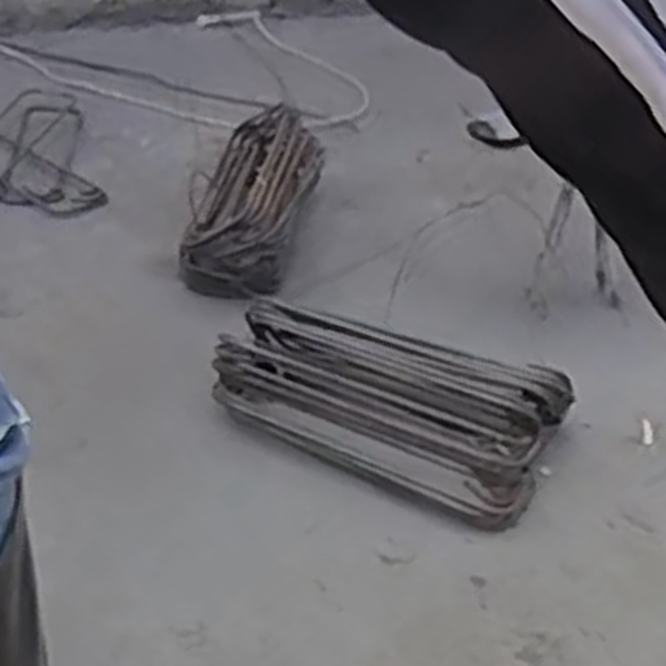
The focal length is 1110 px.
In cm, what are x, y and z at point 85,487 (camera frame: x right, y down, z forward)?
(-26.1, 16.3, 116.9)

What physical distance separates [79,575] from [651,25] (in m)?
0.94

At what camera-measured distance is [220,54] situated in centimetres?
243.4

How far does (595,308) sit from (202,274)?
21.55 inches

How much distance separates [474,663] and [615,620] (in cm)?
15.5

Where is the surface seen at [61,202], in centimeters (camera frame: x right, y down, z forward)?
(-43.1, -20.7, 176.0)

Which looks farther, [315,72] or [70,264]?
[315,72]

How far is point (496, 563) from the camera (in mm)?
1127

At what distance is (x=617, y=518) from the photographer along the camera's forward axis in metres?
1.20

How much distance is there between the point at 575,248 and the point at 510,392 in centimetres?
34.7

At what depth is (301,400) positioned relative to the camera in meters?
1.27

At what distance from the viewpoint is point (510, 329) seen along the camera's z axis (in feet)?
5.03

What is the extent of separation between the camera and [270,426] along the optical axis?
127.4cm

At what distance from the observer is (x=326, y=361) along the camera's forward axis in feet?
4.29

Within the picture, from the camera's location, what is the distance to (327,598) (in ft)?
3.55

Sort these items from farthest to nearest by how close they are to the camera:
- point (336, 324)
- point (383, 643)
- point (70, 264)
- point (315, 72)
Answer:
point (315, 72)
point (70, 264)
point (336, 324)
point (383, 643)

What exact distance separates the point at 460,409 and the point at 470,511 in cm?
12.0

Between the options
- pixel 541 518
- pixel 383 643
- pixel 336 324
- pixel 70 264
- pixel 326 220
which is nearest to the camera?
pixel 383 643

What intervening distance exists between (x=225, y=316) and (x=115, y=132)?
0.68 meters

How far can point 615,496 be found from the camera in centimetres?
122.9

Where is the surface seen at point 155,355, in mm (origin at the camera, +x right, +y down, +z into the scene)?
(-222, 28, 1389)

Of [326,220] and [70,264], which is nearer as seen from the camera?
[70,264]
